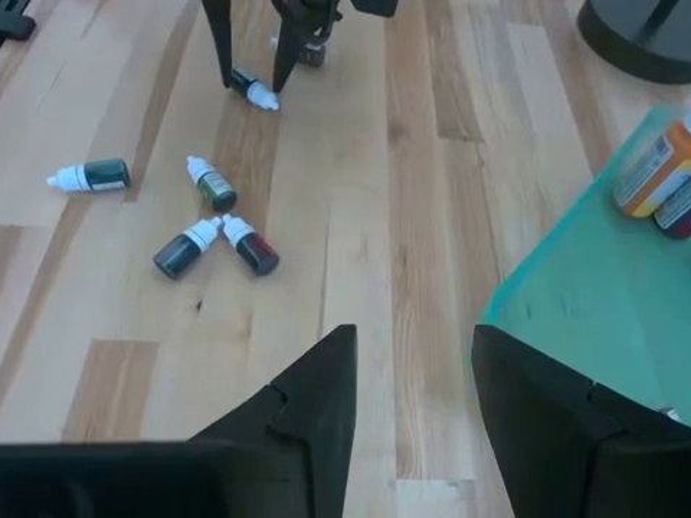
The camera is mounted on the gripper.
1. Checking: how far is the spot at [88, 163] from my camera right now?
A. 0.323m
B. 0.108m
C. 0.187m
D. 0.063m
A
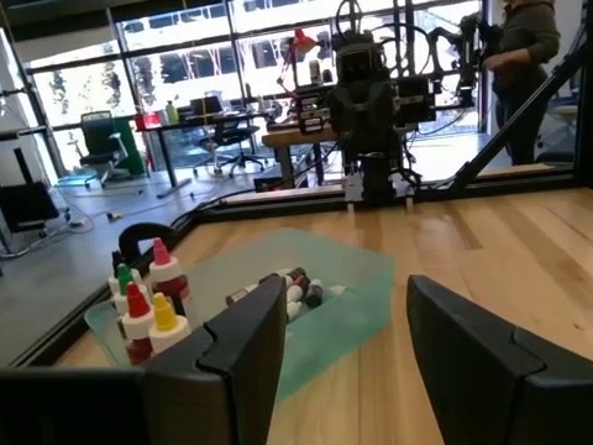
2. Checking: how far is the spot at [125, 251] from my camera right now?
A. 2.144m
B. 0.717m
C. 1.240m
B
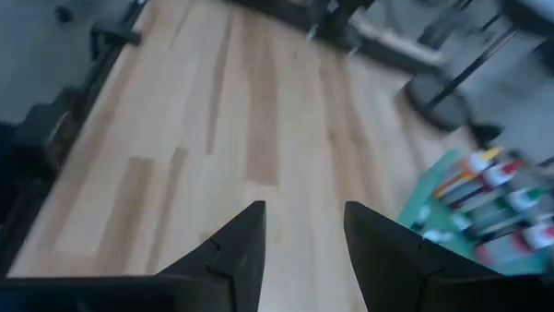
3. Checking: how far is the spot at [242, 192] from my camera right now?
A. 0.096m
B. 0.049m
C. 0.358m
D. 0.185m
C
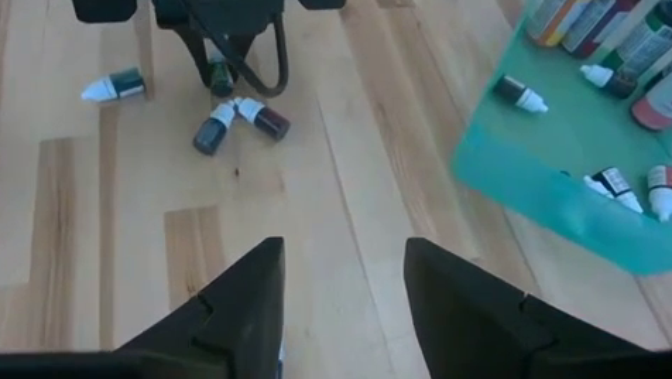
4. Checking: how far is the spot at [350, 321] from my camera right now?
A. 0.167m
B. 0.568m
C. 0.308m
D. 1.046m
C
